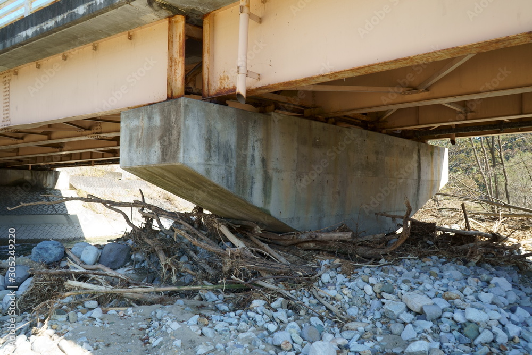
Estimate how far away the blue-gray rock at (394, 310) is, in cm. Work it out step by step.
Edge pixels: (383, 309), (407, 309)
Actual size: about 30.9 cm
Apparent size = 407 - 383 = 24 px
Focal length: about 400 px
Distance from the camera = focal length * actual size / apparent size = 400 * 30.9 / 24 = 515.0 cm
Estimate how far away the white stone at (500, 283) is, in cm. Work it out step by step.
Edge pixels: (492, 278), (511, 289)
Actual size: about 32.4 cm
Apparent size = sqrt((511 - 492)^2 + (289 - 278)^2) = 22 px
Distance from the camera = focal length * actual size / apparent size = 400 * 32.4 / 22 = 589.1 cm
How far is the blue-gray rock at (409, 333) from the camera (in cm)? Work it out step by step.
Edge pixels: (408, 323), (408, 340)
Actual size: about 20.3 cm
Apparent size = 340 - 323 = 17 px
Distance from the camera = focal length * actual size / apparent size = 400 * 20.3 / 17 = 477.6 cm
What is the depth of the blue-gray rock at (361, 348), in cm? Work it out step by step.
Edge pixels: (350, 348), (369, 348)
Actual size: about 22.8 cm
Apparent size = 369 - 350 = 19 px
Distance from the camera = focal length * actual size / apparent size = 400 * 22.8 / 19 = 480.0 cm
